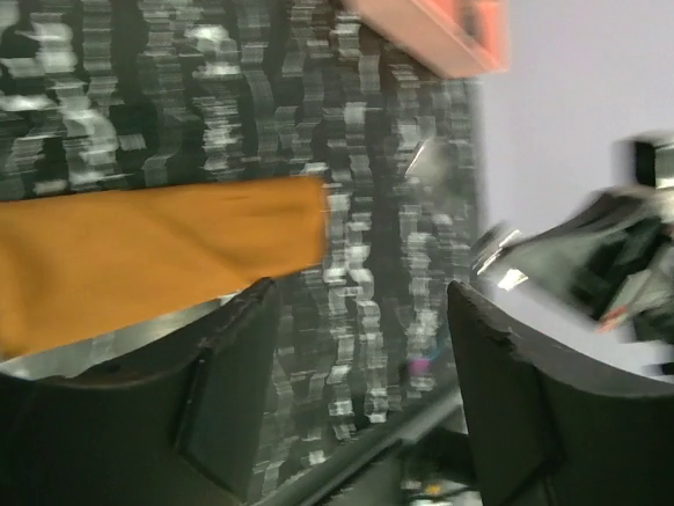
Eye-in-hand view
Query: Estimate how much forward motion is left before the fingertips draw even with the cloth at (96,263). Use m. Just the number.
Result: 0.070
Query: Tell me which way, left or right, the TCP should go for the cloth.
Result: left
